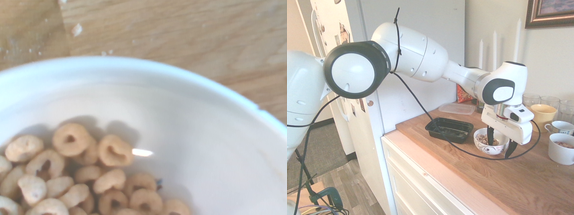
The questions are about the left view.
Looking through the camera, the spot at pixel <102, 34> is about 6.4 inches away.
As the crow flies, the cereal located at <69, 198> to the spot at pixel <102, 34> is 2.5 inches.
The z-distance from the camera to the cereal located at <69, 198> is 5.9 inches.
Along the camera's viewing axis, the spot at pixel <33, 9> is 6.5 inches out.
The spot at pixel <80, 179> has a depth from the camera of 6.2 inches.
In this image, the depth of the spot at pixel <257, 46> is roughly 6.2 inches.
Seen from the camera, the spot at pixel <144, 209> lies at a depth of 6.1 inches.
